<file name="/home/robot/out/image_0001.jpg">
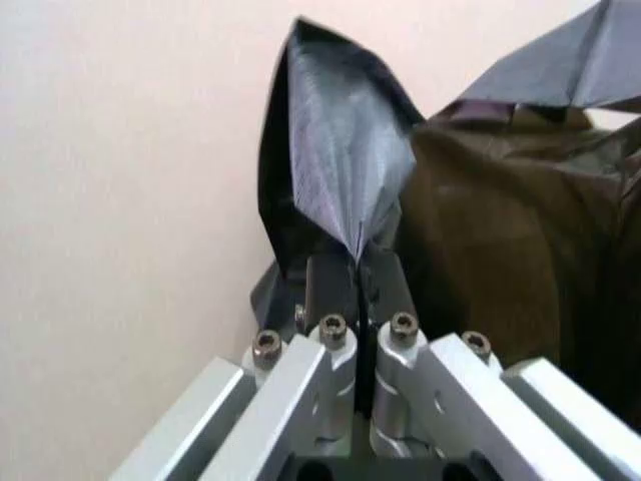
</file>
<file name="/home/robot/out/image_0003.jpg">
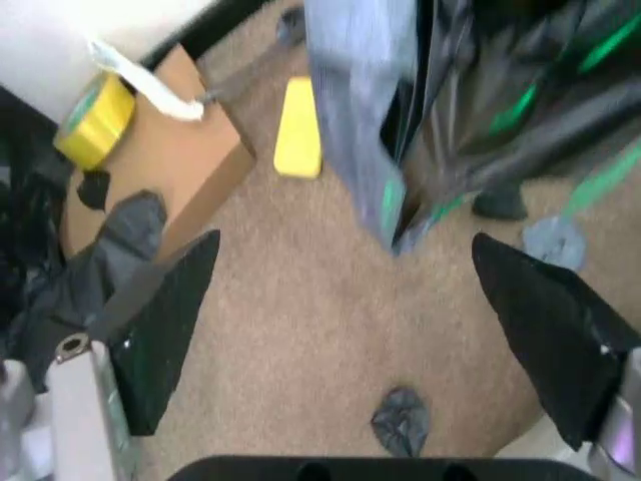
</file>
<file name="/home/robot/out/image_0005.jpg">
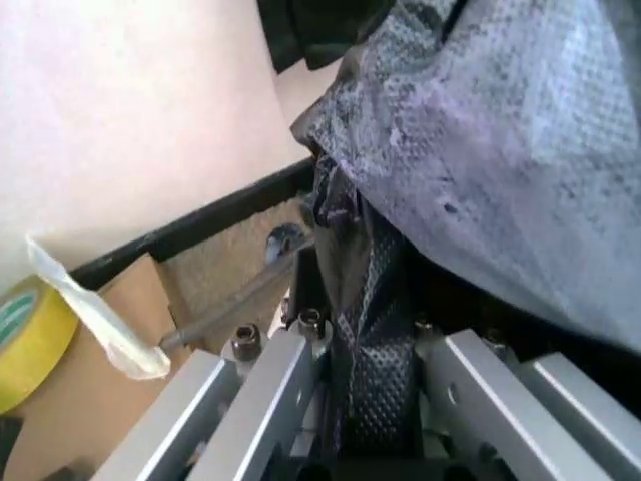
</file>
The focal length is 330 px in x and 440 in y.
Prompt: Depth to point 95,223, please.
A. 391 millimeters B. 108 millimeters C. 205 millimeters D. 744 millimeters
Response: A

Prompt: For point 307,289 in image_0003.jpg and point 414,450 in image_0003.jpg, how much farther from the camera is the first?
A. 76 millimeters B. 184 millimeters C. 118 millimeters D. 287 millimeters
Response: A

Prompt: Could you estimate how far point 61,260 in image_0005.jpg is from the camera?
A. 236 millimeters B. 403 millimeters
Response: B

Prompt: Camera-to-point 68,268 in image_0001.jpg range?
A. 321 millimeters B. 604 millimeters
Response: A

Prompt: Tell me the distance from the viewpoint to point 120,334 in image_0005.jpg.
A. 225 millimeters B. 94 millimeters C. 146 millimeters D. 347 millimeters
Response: D

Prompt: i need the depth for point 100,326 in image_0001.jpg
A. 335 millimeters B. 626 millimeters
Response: A

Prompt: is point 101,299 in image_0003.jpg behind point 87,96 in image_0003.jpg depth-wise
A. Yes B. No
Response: B

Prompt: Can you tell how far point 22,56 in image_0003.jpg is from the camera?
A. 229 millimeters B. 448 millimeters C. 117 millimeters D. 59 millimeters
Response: B

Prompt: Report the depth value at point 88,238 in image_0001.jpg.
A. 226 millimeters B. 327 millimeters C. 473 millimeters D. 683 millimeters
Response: B

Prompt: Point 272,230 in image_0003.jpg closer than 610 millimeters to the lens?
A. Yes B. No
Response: A

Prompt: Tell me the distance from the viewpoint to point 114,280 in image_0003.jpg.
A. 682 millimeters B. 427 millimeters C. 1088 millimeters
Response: B

